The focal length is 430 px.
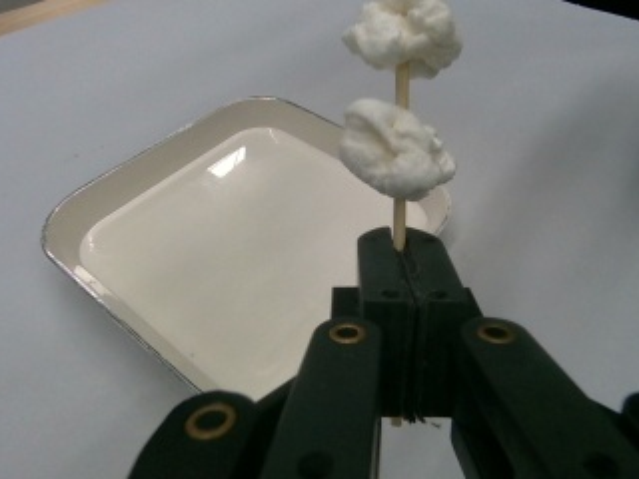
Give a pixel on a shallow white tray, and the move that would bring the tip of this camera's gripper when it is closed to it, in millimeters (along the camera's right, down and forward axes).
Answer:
[78,204], offset (-133, -23, 101)

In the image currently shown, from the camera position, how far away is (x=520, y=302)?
0.19 meters

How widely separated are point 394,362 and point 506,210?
0.17m

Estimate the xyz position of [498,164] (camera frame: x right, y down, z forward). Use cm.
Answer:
(10.7, -4.5, 25.1)

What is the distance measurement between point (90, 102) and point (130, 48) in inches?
2.93

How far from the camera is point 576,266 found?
0.20 meters

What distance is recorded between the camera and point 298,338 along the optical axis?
180mm

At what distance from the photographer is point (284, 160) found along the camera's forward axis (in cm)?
25.2

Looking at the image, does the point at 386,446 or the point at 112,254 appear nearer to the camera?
the point at 386,446

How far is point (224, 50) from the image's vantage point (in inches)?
13.36

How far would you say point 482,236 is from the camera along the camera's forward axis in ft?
0.71

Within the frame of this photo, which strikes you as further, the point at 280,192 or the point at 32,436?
the point at 280,192

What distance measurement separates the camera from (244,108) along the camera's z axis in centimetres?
26.4

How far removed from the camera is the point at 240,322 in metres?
0.19

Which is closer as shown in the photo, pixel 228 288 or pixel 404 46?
pixel 404 46

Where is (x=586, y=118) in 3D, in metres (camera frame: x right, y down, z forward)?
(0.182, -0.083, 0.281)

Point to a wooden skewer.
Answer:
[400, 214]

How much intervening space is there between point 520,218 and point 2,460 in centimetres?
24.2

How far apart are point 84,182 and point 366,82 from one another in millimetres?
193
